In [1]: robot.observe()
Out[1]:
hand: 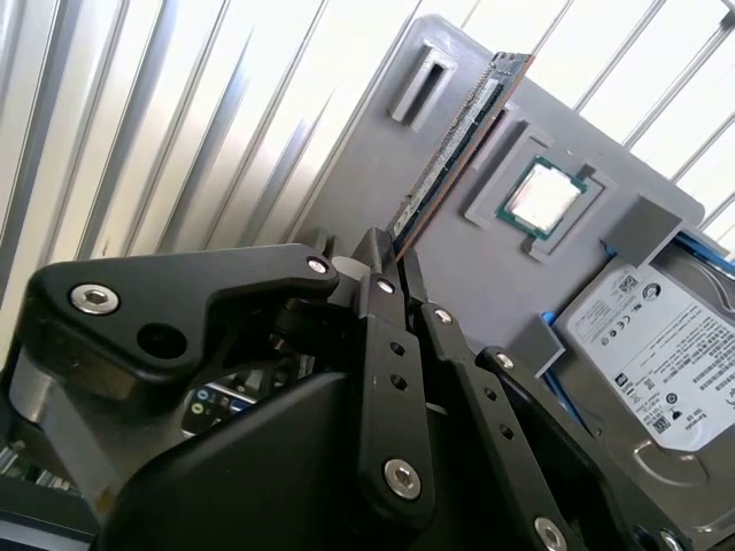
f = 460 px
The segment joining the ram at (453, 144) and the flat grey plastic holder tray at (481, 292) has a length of 16 cm.
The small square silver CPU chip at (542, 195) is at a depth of 25 cm.
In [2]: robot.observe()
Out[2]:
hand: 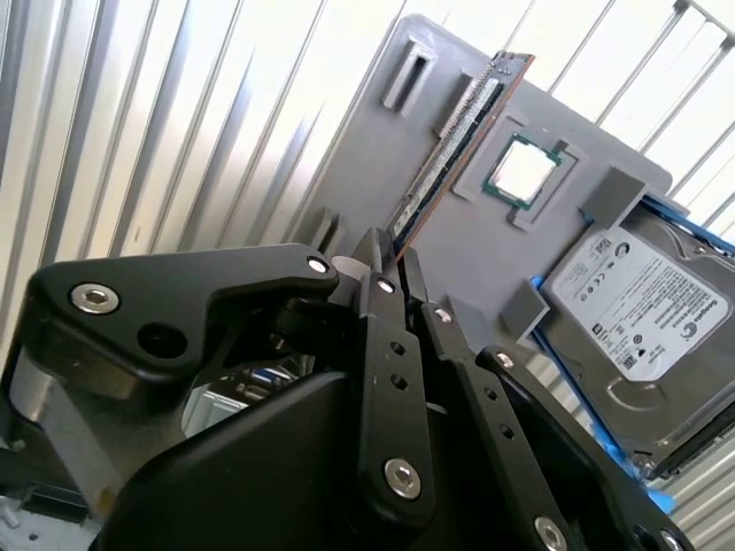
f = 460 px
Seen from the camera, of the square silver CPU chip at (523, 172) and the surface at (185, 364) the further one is the square silver CPU chip at (523, 172).
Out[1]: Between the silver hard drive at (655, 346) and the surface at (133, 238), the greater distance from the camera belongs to the surface at (133, 238).
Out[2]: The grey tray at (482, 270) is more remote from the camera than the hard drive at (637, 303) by 8 cm.
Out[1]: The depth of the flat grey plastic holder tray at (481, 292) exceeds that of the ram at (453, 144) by 14 cm.
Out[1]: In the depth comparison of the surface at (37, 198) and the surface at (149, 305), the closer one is the surface at (149, 305).
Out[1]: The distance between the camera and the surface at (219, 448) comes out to 6 cm.
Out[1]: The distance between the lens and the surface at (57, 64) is 22 cm.
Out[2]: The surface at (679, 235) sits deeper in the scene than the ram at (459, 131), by 10 cm.
